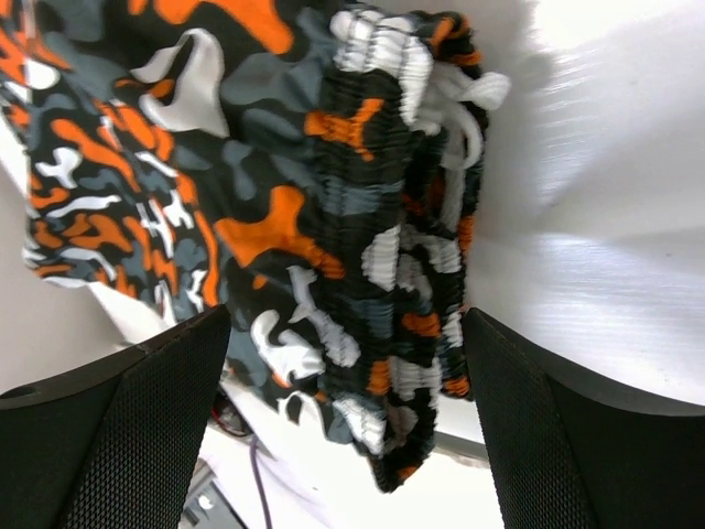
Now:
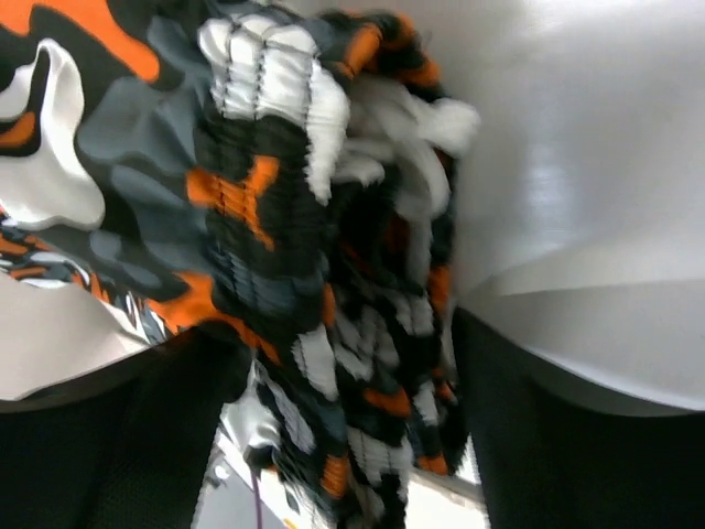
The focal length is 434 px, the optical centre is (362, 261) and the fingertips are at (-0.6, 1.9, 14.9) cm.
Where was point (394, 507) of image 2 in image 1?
[426, 416]
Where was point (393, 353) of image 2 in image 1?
[427, 289]
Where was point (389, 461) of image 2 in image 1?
[421, 381]
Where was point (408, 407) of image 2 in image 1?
[439, 333]
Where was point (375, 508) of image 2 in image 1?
[408, 423]
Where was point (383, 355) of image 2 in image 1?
[419, 290]
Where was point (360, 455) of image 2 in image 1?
[395, 381]
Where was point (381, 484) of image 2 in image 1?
[415, 398]
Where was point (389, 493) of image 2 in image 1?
[421, 407]
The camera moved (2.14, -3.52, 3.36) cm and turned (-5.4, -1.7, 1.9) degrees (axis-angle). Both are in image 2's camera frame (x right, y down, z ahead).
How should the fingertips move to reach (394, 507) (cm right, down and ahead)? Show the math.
In image 1: (426, 416)
Lens distortion: small
With the camera's turn undone = (426, 416) rotated by (5.4, 1.7, -1.9) degrees = (442, 370)
Disparity in y = 370 - 507 = -137 px
Pixels from centre = 370 - 261 = 109 px
Depth = (focal length * move down - pixels from centre * move ahead) / disparity = (434 * (-3.52) - 109 * 3.36) / (-137) = (-1527.68 - 366.24) / (-137) = -1893.92 / (-137) = 13.8 cm
Right of the camera = (x - centre x) * depth / focal length = (394 - 362) * 13.8 / 434 = 1.0 cm
Down from the camera = (y - centre y) * depth / focal length = (507 - 261) * 13.8 / 434 = 7.8 cm
Offset = (right, down, depth) - fingertips = (1.0, 7.8, 13.8) - (-0.6, 1.9, 14.9) = (1.6, 5.9, -1.1) cm
Would closing now pinch that exact spot? no
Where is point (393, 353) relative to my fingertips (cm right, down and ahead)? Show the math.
In image 1: (427, 289)
Lens distortion: small
With the camera's turn undone = (427, 289) rotated by (5.4, 1.7, -1.9) degrees = (440, 246)
Disparity in y = 246 - 353 = -107 px
Pixels from centre = 246 - 261 = -15 px
Depth = (focal length * move down - pixels from centre * move ahead) / disparity = (434 * (-3.52) - (-15) * 3.36) / (-107) = (-1527.68 - (-50.4)) / (-107) = -1477.28 / (-107) = 13.8 cm
Right of the camera = (x - centre x) * depth / focal length = (393 - 362) * 13.8 / 434 = 1.0 cm
Down from the camera = (y - centre y) * depth / focal length = (353 - 261) * 13.8 / 434 = 2.9 cm
Offset = (right, down, depth) - fingertips = (1.0, 2.9, 13.8) - (-0.6, 1.9, 14.9) = (1.6, 1.0, -1.1) cm
Would closing now pinch that exact spot? yes
